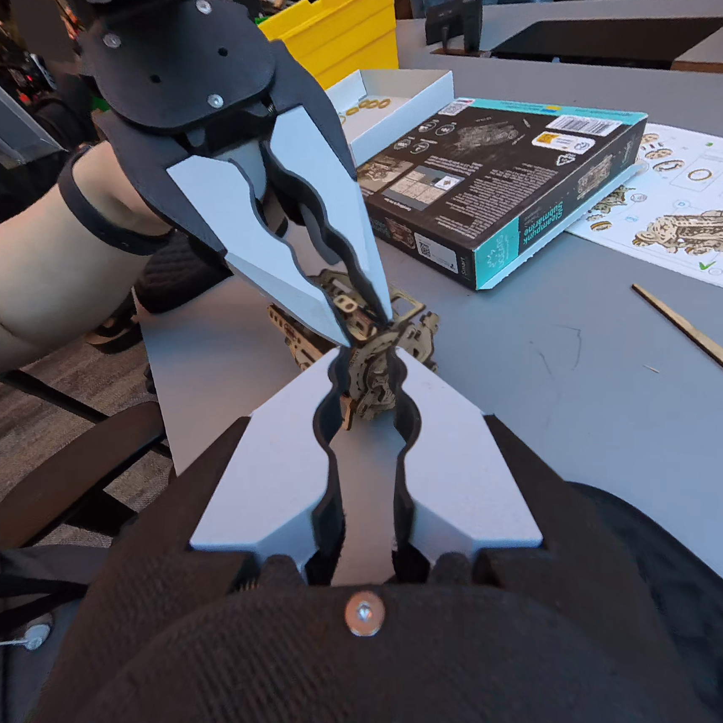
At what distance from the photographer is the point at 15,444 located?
4.871 ft

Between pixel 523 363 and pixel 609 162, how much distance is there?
0.562 ft

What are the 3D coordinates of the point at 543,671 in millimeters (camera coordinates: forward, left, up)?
(42, -24, -41)

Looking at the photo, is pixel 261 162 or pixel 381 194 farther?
pixel 381 194

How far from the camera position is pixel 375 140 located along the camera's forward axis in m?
0.405

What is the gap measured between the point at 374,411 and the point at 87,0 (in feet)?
0.660

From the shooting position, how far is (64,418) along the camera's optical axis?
1.495 meters

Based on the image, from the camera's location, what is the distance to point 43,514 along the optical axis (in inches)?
15.69

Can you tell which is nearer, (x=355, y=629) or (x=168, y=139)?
(x=355, y=629)

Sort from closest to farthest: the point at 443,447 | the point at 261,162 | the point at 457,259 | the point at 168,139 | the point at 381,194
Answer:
the point at 443,447
the point at 168,139
the point at 261,162
the point at 457,259
the point at 381,194

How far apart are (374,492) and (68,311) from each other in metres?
0.291

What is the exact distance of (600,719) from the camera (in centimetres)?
3.8

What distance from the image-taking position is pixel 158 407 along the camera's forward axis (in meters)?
0.453

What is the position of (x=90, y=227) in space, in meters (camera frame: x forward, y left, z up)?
(0.230, 0.176, 0.087)

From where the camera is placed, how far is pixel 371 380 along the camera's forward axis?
16.8 centimetres

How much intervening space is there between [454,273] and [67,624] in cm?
35.8

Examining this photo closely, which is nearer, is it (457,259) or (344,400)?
(344,400)

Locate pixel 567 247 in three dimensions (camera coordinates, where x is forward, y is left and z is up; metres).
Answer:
(0.249, -0.152, 0.083)

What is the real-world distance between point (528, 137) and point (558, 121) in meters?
0.027

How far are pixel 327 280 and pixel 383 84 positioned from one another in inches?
19.52

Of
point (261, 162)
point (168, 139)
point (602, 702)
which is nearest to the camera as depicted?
point (602, 702)

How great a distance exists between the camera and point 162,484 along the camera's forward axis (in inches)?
44.18

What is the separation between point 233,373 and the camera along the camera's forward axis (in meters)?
0.280
